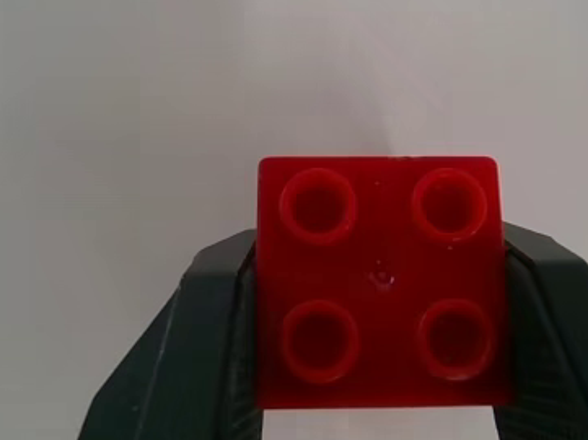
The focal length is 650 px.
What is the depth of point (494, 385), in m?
0.077
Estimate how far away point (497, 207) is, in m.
0.082
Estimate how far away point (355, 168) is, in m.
0.081
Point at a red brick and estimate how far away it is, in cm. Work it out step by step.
Location: (380, 279)
Edges: (380, 157), (383, 406)
Size in pixels = √((383 - 380)² + (406 - 157)²) = 249 px
Actual size ≈ 3.0 cm
Distance from the camera = focal length × actual size / size in pixels = 650 × 3.0 / 249 = 7.8 cm
